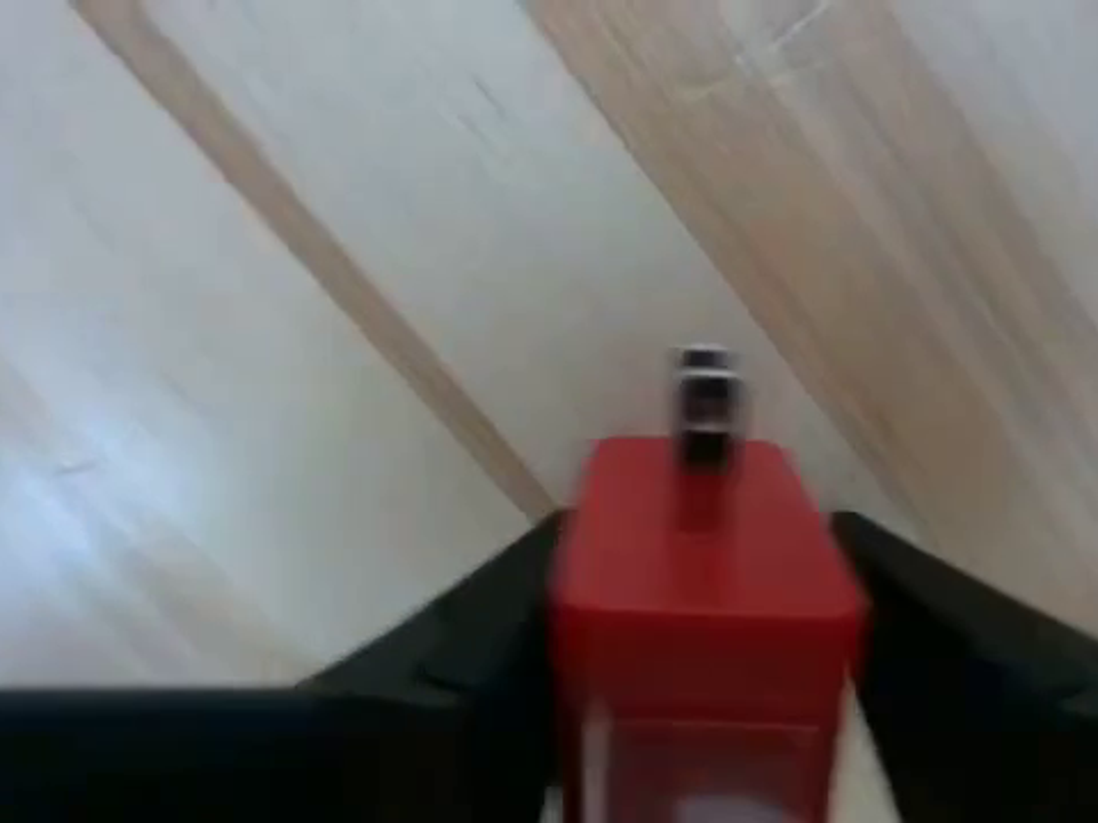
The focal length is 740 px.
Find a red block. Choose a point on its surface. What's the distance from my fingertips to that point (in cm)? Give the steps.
Where the fingertips would meet: at (707, 542), depth ≈ 10.9 cm
Red block: at (703, 570), depth ≈ 7.2 cm
Ahead = object depth − fingertip depth = 7.2 − 10.9 = -3.7 cm
Right of the fingertips ≈ -0.4 cm
Down from the fingertips ≈ -0.3 cm
Straight-line distance = √(ahead² + right² + down²) = √((-3.7)² + (-0.4)² + (-0.3)²) = 3.7 cm
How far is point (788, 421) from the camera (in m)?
0.096
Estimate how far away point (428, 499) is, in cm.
10.1
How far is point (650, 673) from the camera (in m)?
0.068
